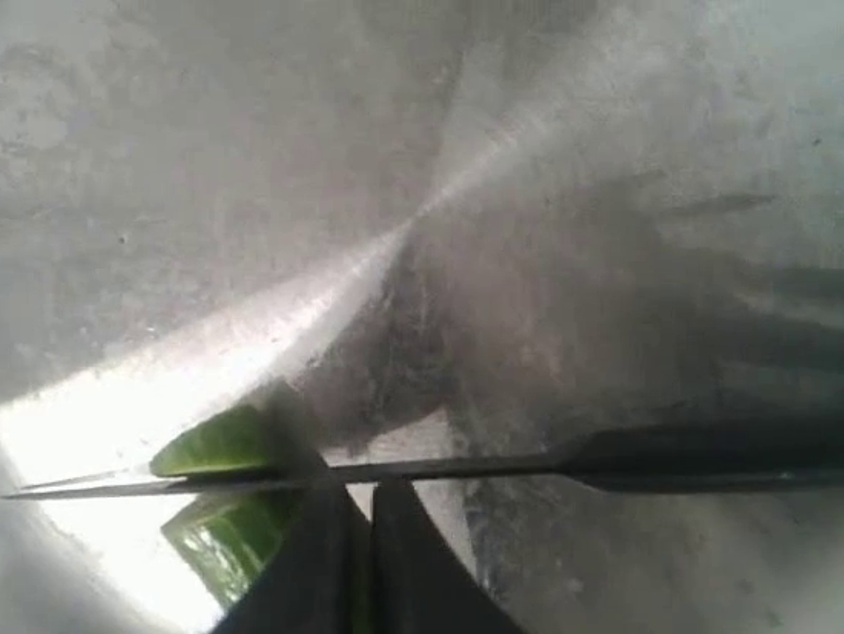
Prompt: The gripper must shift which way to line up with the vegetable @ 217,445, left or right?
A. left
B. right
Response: A

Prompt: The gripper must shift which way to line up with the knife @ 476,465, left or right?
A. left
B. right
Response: B

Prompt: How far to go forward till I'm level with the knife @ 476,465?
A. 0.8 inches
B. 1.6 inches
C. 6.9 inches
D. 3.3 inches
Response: B

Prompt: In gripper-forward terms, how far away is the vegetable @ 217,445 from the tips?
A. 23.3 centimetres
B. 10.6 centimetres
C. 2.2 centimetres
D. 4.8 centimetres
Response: C

